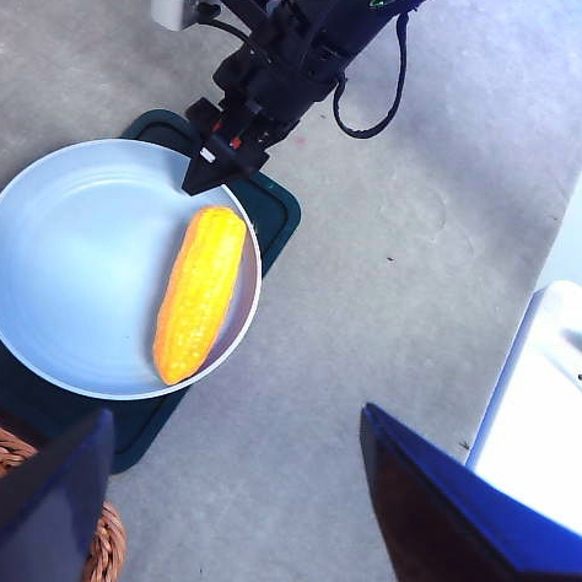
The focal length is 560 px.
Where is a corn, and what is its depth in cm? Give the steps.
Location: (199, 292)
Edge pixels: (170, 383), (225, 208)
Size in pixels = sqrt((225 - 170)^2 + (383 - 208)^2) = 183 px
Real size ≈ 13.9 cm
Depth = focal length * real size / size in pixels = 560 * 13.9 / 183 = 42.5 cm
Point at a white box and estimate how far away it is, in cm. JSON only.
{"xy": [555, 410], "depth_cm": 47.1}
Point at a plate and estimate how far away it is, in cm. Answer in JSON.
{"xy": [71, 269], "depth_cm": 42.8}
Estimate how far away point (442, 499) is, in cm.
8.2
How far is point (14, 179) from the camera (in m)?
0.415
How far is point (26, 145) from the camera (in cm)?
46.1
